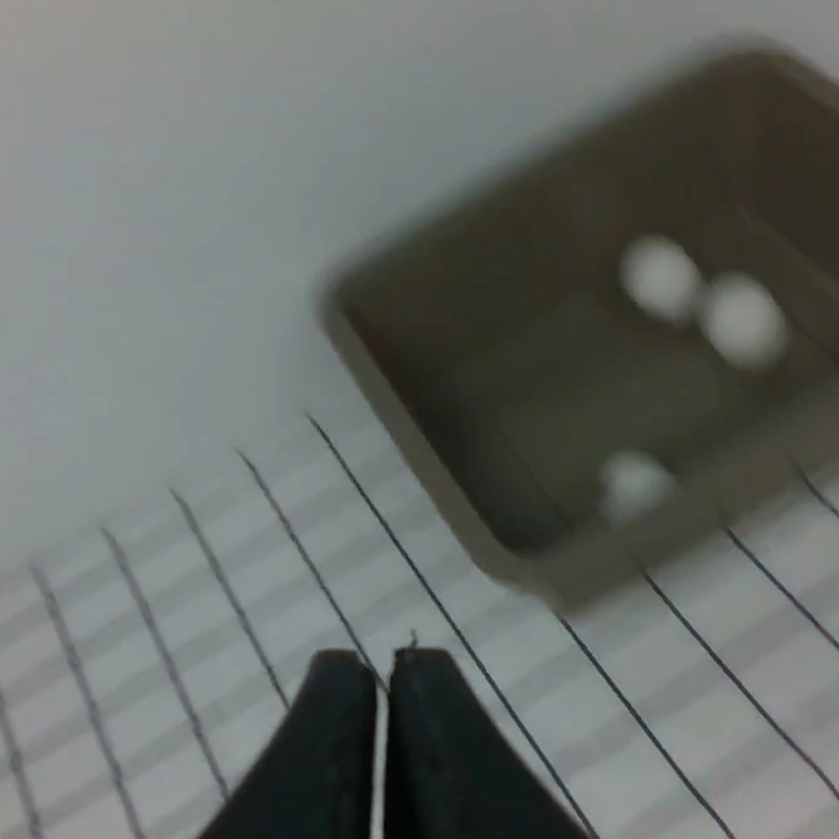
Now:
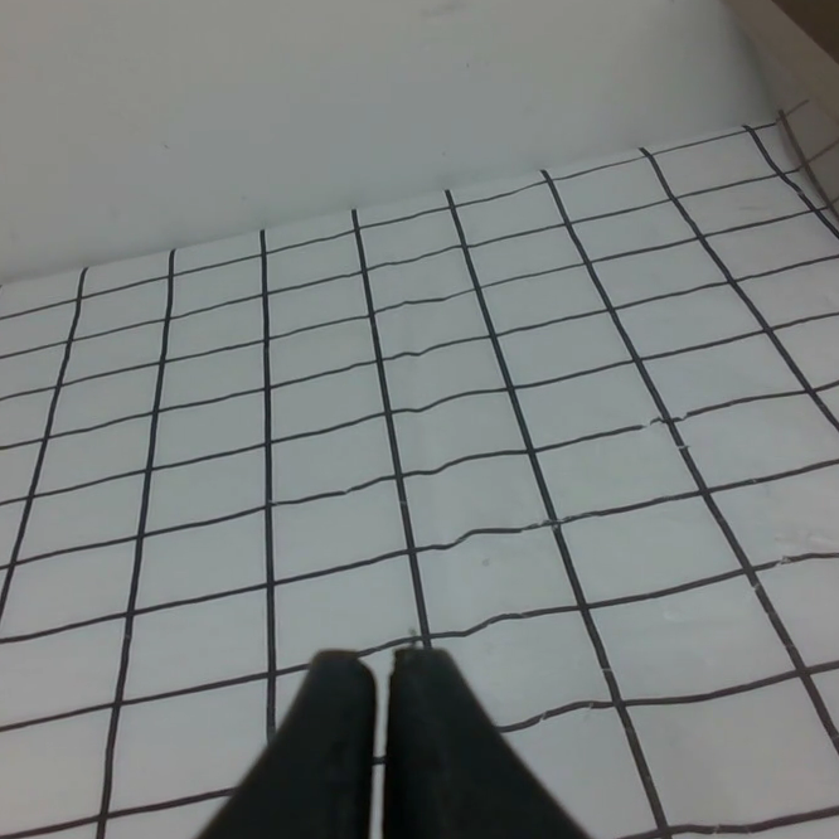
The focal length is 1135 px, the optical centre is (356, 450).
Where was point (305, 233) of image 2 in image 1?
[75, 566]
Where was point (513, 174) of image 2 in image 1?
[227, 473]
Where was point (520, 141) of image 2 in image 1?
[226, 444]
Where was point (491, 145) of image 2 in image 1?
[205, 454]
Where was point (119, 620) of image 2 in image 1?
out of view
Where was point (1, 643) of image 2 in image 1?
out of view
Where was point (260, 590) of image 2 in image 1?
out of view
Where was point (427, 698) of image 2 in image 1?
on the gripper
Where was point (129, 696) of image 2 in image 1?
out of view
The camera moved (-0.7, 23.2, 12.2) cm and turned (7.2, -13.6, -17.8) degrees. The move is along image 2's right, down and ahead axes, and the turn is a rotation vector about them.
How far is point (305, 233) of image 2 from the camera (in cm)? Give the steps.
In image 1: (75, 566)
Lens distortion: small
Without the rotation = (75, 566) rotated by (-7.2, 13.6, 17.8) degrees = (300, 655)
Parallax in y = 655 - 233 = 422 px
Pixels from centre = 655 - 450 = 205 px
Depth = (focal length * move down - pixels from centre * move ahead) / parallax = (1135 * 23.2 - 205 * 12.2) / 422 = (26332 - 2501) / 422 = 23831 / 422 = 56.5 cm
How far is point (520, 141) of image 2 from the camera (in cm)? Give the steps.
In image 1: (226, 444)
Lens distortion: small
Without the rotation = (226, 444) rotated by (-7.2, 13.6, 17.8) degrees = (479, 588)
Parallax in y = 588 - 141 = 447 px
Pixels from centre = 588 - 450 = 138 px
Depth = (focal length * move down - pixels from centre * move ahead) / parallax = (1135 * 23.2 - 138 * 12.2) / 447 = (26332 - 1683.6) / 447 = 24648.4 / 447 = 55.1 cm
